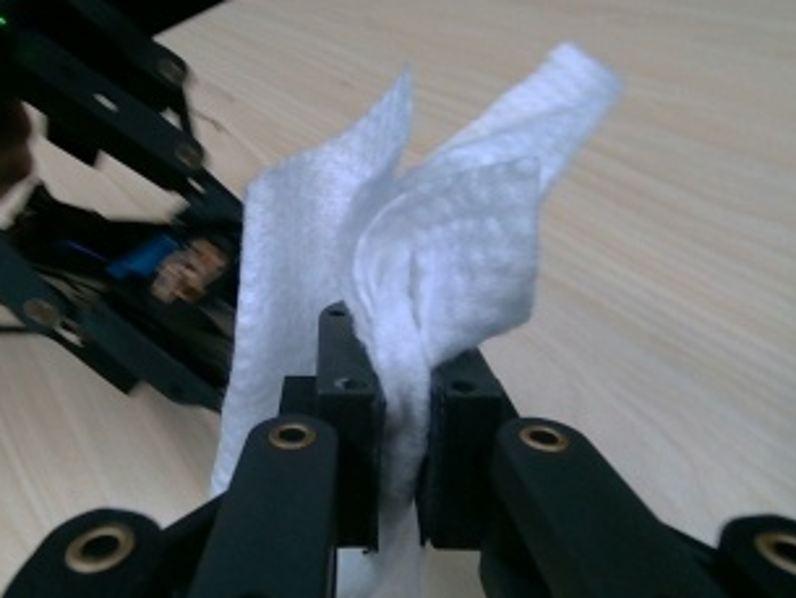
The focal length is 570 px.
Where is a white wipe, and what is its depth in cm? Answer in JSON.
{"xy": [429, 251], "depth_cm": 8.9}
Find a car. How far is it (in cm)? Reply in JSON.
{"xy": [168, 267], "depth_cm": 13.5}
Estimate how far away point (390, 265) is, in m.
0.092
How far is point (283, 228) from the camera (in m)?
0.105
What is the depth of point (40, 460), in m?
0.217
